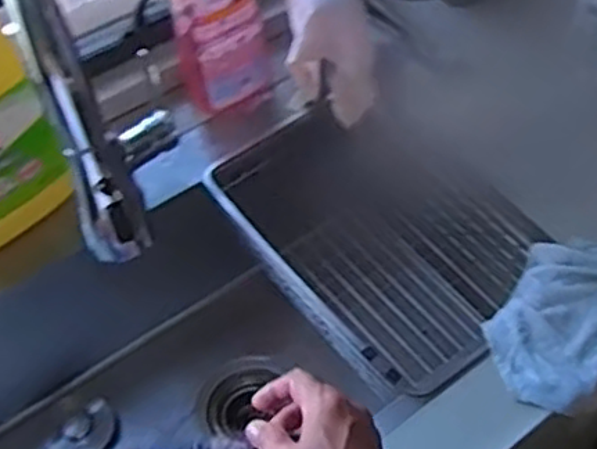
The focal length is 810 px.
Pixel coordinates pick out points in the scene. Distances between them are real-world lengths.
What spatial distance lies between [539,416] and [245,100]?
1.693 feet

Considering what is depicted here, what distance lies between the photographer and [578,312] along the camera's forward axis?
80.7 centimetres

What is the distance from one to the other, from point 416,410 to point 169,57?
50.6 centimetres

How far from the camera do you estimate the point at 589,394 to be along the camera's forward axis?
752mm

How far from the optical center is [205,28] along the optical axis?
0.917 metres

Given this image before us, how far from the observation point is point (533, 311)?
2.666 feet

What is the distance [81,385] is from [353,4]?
0.585 meters

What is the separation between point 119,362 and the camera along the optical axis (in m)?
1.049

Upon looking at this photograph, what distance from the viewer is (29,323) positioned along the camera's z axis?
93.4cm

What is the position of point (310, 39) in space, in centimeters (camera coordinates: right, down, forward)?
(1.4, -16.2, 74.1)

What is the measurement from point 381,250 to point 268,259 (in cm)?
15.6

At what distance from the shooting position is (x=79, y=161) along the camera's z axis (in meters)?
0.601

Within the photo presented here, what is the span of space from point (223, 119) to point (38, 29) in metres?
0.444

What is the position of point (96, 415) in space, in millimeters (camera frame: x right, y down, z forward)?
(-229, 221, 951)

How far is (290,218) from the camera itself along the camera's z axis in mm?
1066

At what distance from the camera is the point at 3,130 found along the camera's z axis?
2.706 ft

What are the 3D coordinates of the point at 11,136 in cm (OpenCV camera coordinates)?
(-27.0, -8.1, 83.4)

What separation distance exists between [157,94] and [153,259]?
19.7 cm
